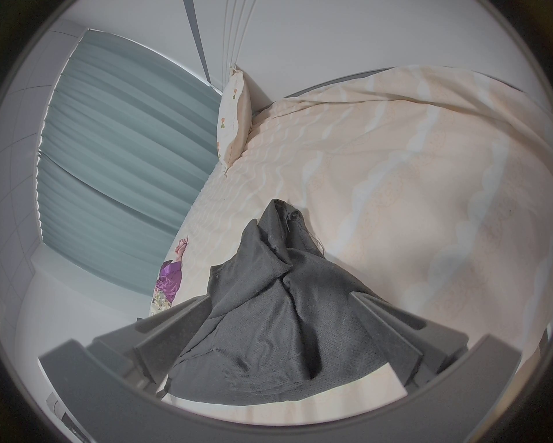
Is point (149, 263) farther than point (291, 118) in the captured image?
Yes

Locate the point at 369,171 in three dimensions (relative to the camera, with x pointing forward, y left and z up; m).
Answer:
(0.113, -0.080, 0.043)

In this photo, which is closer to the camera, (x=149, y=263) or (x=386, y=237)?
(x=386, y=237)

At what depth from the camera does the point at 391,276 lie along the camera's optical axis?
0.081 meters

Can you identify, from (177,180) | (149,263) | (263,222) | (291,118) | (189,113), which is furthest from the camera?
(149,263)

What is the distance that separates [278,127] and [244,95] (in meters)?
0.251

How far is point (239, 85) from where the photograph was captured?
0.434m

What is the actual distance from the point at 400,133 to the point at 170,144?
173.8cm

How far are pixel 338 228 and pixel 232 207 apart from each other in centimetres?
29.2

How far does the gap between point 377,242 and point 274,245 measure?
0.091 m

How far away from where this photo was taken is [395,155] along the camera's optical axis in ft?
0.355

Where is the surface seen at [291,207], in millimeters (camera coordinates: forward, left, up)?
(184, -19, 18)

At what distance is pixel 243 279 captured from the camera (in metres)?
0.165

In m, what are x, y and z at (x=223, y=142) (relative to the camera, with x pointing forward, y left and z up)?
(0.559, 0.218, 0.328)

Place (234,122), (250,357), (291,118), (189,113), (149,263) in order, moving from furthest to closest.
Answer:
1. (149,263)
2. (189,113)
3. (234,122)
4. (291,118)
5. (250,357)

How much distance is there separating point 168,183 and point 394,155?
1.823m

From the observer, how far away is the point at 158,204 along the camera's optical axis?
4.699 ft

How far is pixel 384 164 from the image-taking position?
0.348ft

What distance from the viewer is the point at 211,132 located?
130.4 centimetres

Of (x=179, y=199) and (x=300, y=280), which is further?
(x=179, y=199)

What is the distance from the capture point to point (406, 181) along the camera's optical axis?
89 millimetres

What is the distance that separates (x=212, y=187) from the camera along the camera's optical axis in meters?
0.758

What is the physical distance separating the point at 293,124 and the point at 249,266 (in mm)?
358
